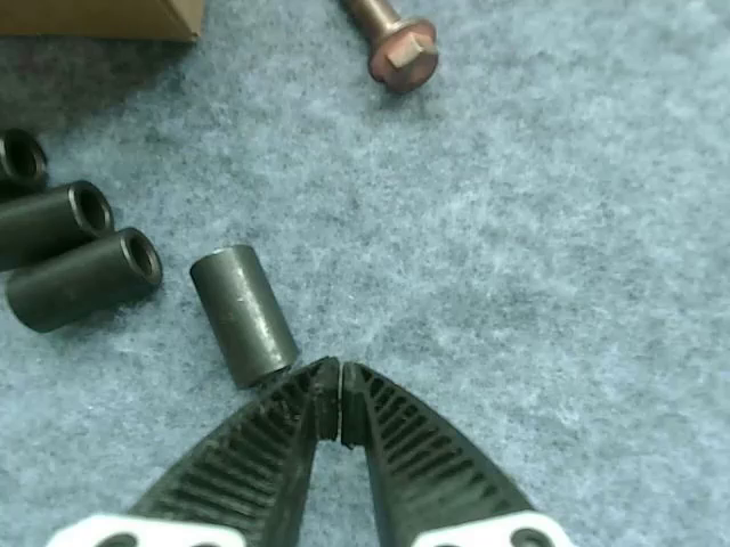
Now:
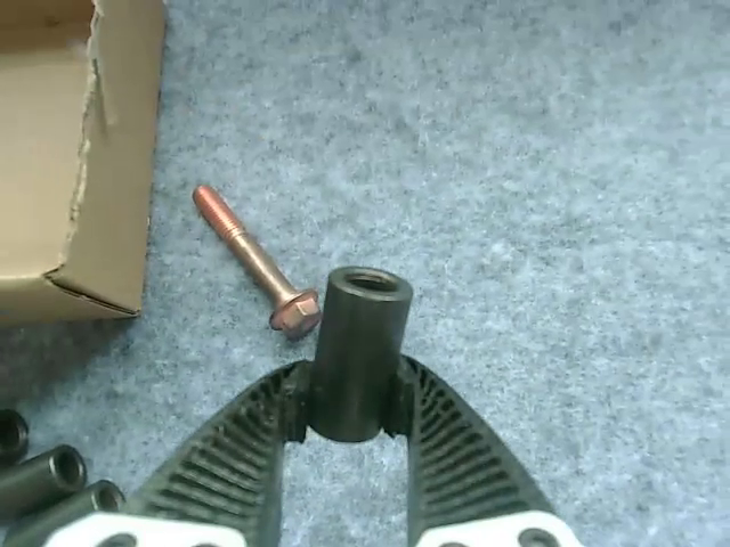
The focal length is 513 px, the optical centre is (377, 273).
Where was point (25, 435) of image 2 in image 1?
[44, 167]
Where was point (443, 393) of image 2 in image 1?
on the gripper
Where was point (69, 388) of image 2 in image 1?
[101, 123]
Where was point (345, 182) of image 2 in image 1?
out of view
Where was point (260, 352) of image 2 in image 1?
[346, 110]
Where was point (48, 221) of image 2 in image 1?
out of view
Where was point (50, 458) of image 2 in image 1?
[70, 191]
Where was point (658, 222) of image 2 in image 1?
out of view
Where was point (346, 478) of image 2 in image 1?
[440, 277]
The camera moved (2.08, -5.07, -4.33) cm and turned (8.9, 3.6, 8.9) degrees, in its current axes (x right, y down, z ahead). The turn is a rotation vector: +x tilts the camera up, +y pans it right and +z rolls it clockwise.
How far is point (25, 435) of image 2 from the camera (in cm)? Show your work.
Same point in image 1: (44, 167)
Lens distortion: small
With the camera's turn undone = (44, 167) rotated by (-8.9, -3.6, -8.9) degrees = (-6, 302)
Disparity in y = 302 − 435 = -133 px
Pixels from centre = 302 − 273 = 29 px
Depth = (focal length × move down − pixels from centre × move ahead) / disparity = (513 × (-5.07) − 29 × (-4.33)) / (-133) = (-2600.91 − (-125.57)) / (-133) = -2475.34 / (-133) = 18.6 cm
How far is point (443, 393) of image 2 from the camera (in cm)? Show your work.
Same point in image 1: it moves with the camera, so can't triangulate
Depth by eye ≈ 11.1 cm
